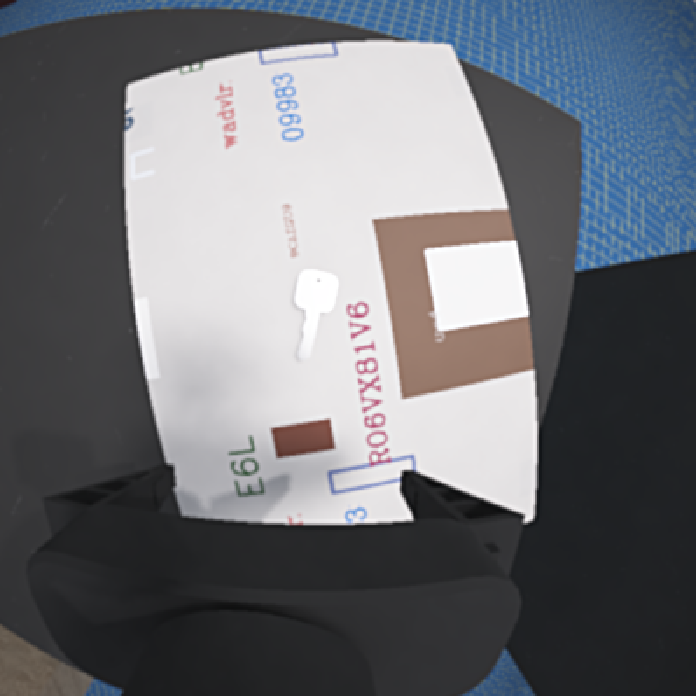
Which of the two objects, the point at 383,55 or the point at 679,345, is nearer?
the point at 383,55

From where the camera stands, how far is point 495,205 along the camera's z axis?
23.7 centimetres

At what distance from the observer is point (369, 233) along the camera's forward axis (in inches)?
8.93

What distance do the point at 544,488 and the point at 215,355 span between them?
652 millimetres

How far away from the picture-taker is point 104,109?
19.7cm

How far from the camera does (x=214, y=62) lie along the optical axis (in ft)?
0.67

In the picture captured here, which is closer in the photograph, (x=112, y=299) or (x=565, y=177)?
(x=112, y=299)

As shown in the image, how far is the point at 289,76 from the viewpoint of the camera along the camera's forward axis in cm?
21.3

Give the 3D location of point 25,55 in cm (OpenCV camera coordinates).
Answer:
(-32.6, -31.0, 17.4)

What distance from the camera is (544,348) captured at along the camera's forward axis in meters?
0.25

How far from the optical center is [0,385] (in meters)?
0.20

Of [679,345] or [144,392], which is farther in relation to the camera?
[679,345]

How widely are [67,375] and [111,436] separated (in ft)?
0.19

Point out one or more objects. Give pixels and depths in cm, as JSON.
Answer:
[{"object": "key", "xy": [313, 303], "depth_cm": 22.1}]

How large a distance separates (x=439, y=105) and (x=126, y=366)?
297 mm

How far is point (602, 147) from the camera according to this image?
3.325ft

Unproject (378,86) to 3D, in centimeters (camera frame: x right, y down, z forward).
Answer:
(2.7, -19.4, 22.1)

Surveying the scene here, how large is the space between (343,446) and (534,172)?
0.839 ft
